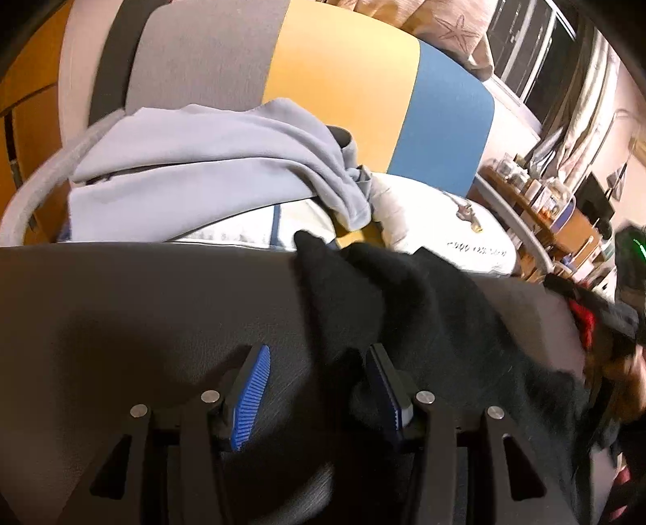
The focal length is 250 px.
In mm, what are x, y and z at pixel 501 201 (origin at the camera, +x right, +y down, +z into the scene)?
(607, -219, 684)

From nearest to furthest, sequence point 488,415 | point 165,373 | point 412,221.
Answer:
point 488,415 < point 165,373 < point 412,221

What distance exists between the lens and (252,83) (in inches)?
19.18

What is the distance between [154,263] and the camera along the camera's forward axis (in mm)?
151

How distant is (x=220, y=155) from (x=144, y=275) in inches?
11.64

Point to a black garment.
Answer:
[424, 315]

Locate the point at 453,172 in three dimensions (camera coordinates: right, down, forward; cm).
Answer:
(43.8, -31.0, 72.9)

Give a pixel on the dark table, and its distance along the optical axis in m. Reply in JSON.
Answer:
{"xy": [140, 315], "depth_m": 0.121}

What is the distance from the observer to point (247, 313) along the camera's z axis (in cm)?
14.2

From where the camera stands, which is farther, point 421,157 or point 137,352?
point 421,157

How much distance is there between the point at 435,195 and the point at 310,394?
60.8cm

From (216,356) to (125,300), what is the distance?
0.251 ft

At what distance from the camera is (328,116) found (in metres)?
0.568

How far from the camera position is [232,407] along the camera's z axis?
0.216ft

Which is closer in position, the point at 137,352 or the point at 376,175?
the point at 137,352

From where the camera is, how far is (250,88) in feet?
1.615

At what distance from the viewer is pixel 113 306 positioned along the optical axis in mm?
118

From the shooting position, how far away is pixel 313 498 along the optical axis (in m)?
0.071

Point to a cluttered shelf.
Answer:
(538, 194)

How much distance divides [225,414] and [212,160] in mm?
400
